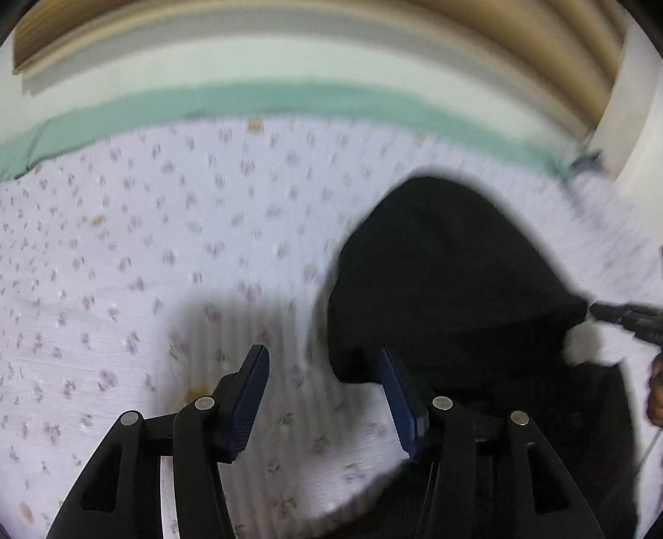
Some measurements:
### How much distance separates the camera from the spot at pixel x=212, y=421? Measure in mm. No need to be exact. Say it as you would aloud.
Sixty-five millimetres

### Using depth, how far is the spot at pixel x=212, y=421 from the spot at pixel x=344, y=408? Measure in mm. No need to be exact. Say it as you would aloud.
One hundred three millimetres

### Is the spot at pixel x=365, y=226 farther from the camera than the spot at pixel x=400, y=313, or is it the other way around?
The spot at pixel x=365, y=226

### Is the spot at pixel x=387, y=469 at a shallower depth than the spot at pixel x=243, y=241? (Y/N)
Y

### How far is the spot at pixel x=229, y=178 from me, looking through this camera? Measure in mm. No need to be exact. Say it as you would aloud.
Two hundred twenty-four millimetres

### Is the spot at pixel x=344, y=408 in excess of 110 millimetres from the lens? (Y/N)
Y

